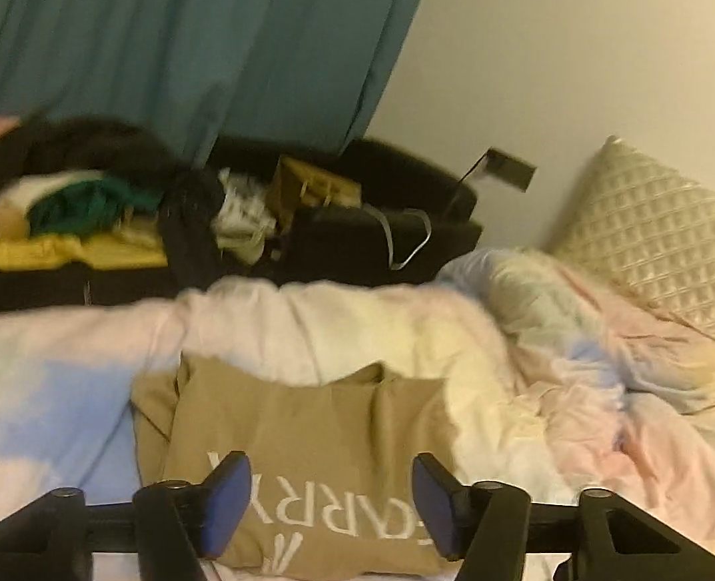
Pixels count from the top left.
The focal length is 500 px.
please estimate depth for the spot at pixel column 296, row 369
Give it in centimetres. Answer in JSON.
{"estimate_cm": 54.4}
Depth estimate for the spot at pixel column 178, row 10, please. Give it in centimetres. Answer in JSON.
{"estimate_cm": 119.0}
Am I right that the spot at pixel column 652, row 471 is closer to the camera than the spot at pixel column 50, row 245, or not? Answer in JSON.
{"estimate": true}
